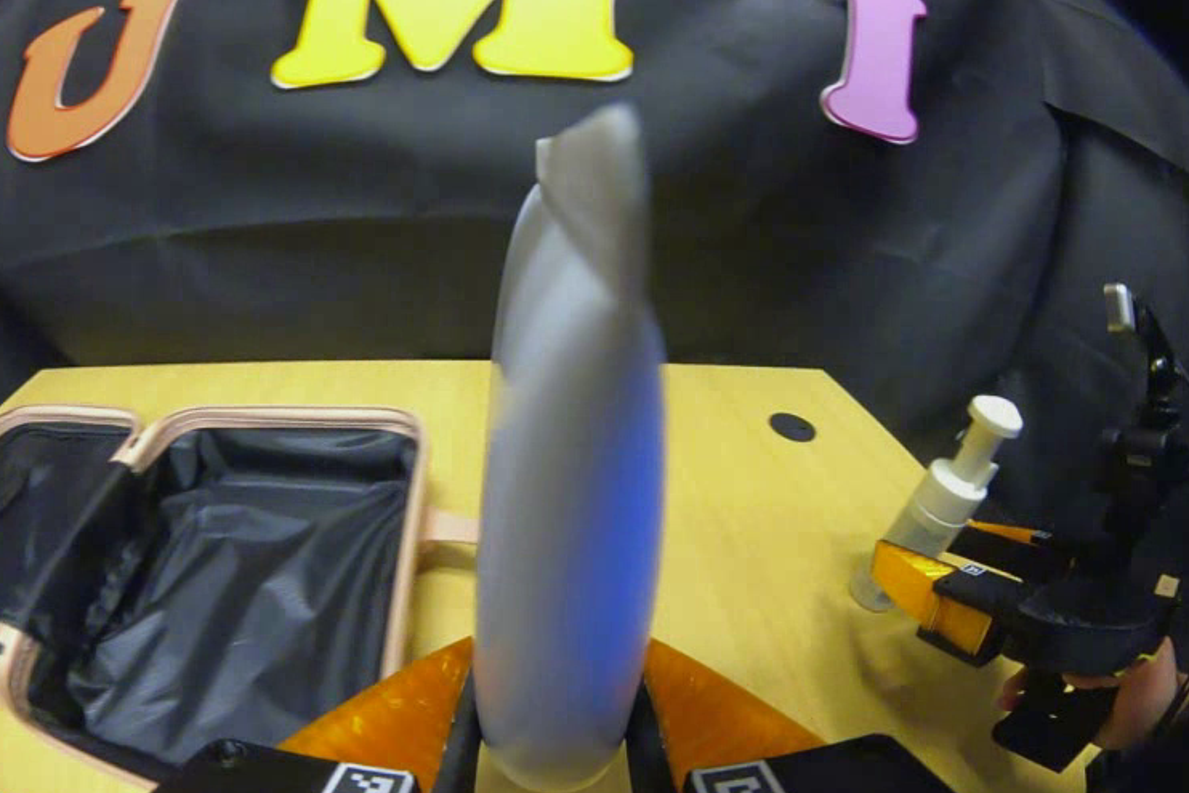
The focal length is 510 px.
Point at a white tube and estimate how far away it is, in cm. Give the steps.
Pixel: (571, 513)
Edges: (488, 442), (665, 455)
Apparent span = sqrt((665 - 488)^2 + (455 - 442)^2) = 177 px
True span: about 2.7 cm
Depth = focal length * true span / apparent span = 510 * 2.7 / 177 = 7.8 cm
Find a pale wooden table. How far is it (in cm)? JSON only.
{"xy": [760, 545], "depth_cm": 34.8}
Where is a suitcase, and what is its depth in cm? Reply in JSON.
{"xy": [183, 577], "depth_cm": 24.6}
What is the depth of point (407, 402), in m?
0.47
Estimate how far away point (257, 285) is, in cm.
45.1
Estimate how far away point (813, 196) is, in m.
0.47
